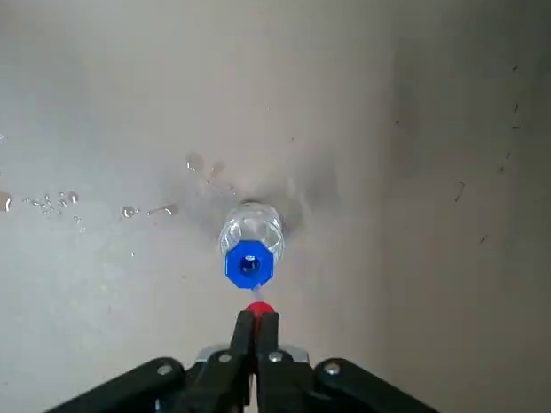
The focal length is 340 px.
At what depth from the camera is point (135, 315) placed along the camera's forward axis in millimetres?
366

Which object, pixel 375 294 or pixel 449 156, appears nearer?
pixel 449 156

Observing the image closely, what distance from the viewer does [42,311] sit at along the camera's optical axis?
14.30 inches

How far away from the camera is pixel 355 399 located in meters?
0.088

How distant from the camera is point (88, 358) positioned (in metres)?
0.375

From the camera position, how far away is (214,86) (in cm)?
32.1

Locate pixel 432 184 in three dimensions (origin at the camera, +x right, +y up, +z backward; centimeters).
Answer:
(15.8, 2.2, -34.3)

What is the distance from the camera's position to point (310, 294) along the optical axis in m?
0.365

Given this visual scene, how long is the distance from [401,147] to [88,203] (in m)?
0.314

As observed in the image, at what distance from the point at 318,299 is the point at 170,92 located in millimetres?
255

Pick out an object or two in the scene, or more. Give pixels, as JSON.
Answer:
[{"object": "unmoved blue-collared clear bottle", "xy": [251, 228]}]

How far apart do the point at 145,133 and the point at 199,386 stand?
0.934 ft

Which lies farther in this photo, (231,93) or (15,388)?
(15,388)

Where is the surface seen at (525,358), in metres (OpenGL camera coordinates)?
(0.286, -0.174, -0.387)

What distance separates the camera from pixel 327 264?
1.177 feet

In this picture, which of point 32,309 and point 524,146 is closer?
point 524,146

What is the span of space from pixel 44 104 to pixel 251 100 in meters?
0.193

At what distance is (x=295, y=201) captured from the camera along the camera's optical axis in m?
0.344
